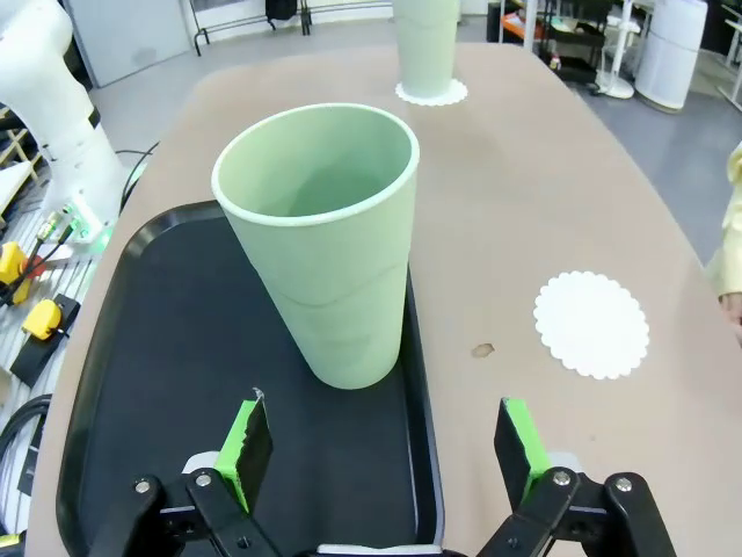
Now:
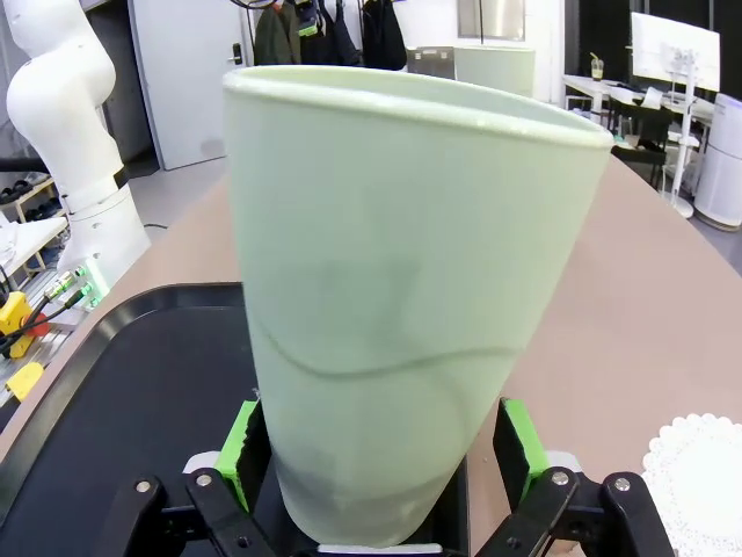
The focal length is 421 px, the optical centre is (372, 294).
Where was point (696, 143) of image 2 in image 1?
[636, 29]
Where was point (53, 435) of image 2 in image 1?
[115, 343]
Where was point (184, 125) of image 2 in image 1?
[114, 41]
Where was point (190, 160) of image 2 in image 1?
[122, 73]
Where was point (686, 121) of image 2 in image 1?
[627, 7]
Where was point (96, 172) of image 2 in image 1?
[72, 119]
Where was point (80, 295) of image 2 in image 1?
[70, 229]
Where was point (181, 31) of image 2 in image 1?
out of view
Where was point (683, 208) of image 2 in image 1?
[622, 88]
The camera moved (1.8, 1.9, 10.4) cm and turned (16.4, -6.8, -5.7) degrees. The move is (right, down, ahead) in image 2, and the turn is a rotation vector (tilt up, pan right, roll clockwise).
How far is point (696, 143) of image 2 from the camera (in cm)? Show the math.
In image 1: (636, 29)
Lens distortion: too large to triangulate
Estimated depth ≈ 189.6 cm
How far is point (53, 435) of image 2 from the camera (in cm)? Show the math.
In image 1: (115, 343)
Lens distortion: too large to triangulate
Estimated depth ≈ 20.3 cm
